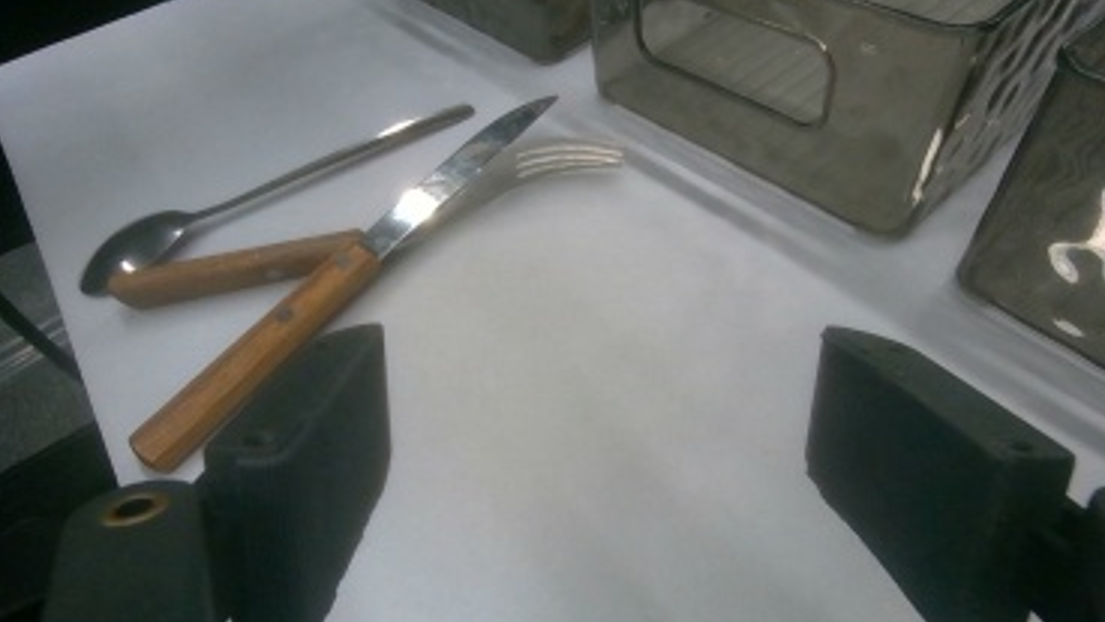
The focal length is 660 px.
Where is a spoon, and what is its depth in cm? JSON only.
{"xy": [139, 244], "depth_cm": 27.0}
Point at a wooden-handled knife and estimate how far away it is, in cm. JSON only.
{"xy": [223, 386], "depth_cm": 20.8}
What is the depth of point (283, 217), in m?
0.28
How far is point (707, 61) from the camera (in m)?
0.30
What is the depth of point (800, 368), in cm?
19.7
